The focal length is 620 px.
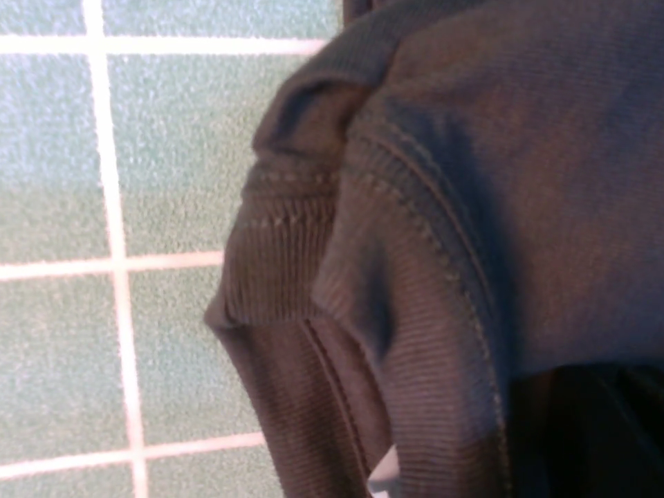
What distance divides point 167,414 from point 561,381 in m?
0.076

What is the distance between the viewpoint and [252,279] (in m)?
0.101

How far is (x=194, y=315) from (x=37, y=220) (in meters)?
0.032

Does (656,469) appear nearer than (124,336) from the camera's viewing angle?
Yes

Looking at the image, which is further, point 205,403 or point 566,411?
point 205,403

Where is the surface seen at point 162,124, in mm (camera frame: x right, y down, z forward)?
(-30, -23, 115)

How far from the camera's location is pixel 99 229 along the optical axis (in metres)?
0.117

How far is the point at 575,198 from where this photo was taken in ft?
0.317

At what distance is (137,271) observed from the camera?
12.0 cm

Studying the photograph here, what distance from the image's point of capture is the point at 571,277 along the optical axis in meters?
0.098

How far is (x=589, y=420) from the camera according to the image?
9.5 cm

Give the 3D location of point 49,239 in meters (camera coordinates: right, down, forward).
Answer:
(-0.051, -0.002, 0.116)

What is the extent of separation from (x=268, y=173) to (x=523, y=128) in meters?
0.040

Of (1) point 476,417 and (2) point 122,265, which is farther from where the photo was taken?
(2) point 122,265

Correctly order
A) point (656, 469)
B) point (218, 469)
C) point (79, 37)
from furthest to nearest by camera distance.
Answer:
point (218, 469) > point (79, 37) > point (656, 469)

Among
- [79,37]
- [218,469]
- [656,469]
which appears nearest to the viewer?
[656,469]

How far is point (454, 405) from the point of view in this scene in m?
0.090

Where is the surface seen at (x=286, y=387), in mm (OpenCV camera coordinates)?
(-9, 26, 118)

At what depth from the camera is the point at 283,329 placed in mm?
115

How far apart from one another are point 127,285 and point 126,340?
1.1 cm

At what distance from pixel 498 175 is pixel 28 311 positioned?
0.286ft

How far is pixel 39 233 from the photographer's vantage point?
0.116 m

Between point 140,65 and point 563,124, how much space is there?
2.86 inches
